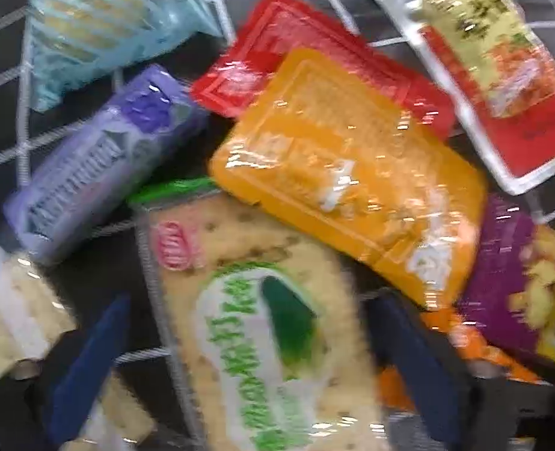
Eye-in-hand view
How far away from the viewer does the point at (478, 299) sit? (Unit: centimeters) 11.5
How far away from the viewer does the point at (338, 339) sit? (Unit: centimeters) 10.8
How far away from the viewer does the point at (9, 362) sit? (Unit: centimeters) 10.1
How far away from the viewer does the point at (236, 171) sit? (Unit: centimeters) 11.0
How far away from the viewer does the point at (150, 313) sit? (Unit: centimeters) 12.2
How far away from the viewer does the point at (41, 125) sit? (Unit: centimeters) 13.5
